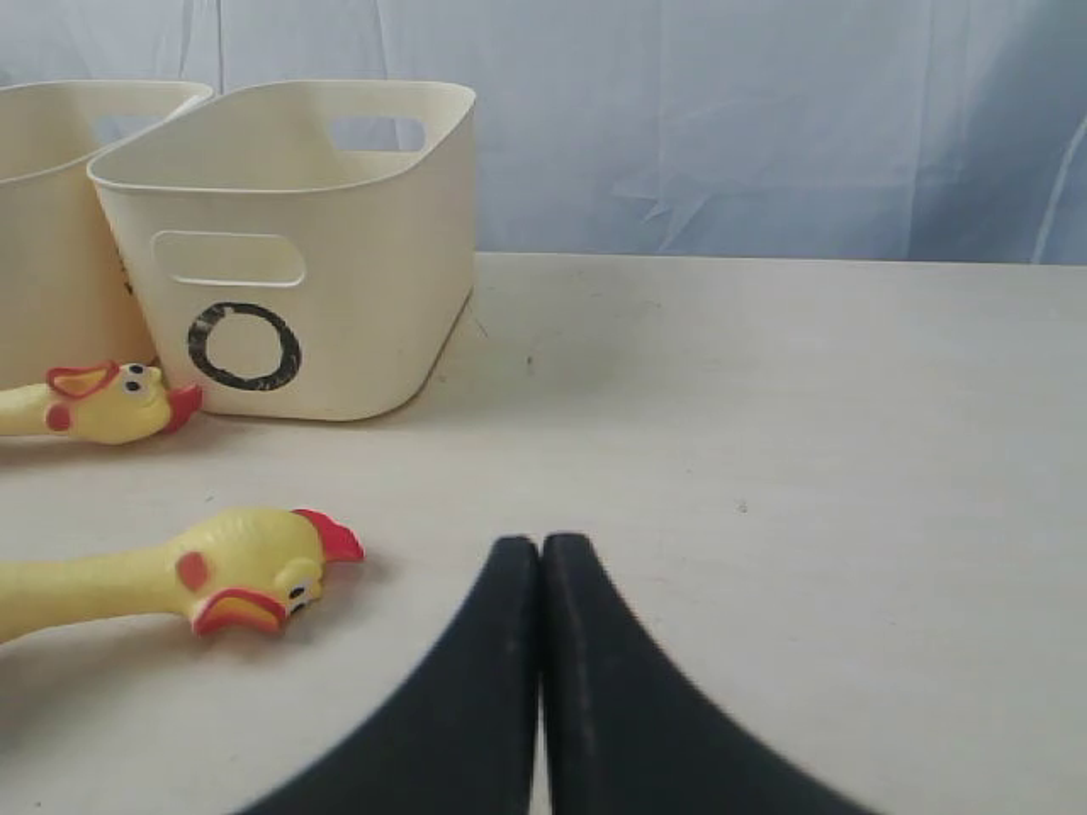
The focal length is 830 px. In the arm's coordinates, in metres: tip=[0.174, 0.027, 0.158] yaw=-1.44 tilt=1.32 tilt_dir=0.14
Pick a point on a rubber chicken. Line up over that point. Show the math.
Rubber chicken: pixel (111, 403)
Going straight down, the gripper lands: below the image
Offset right in the image ~ -0.228 m
Offset up in the image ~ 0.279 m
Image right, in the arm's axes = (cos(yaw), sin(yaw)) = (cos(-1.44), sin(-1.44)) = (0.130, -0.991)
Image up, in the arm's axes = (-sin(yaw), cos(yaw)) = (0.991, 0.130)
Move = offset right * image right + offset up * image up = -0.228 * (0.130, -0.991) + 0.279 * (0.991, 0.130) = (0.247, 0.262) m
New position = tip + move = (0.174, 0.027) + (0.247, 0.262) = (0.421, 0.289) m
Distance to move = sqrt(0.247**2 + 0.262**2) = 0.360 m
Already lined up (within 0.02 m)? 0.360 >= 0.02, so no
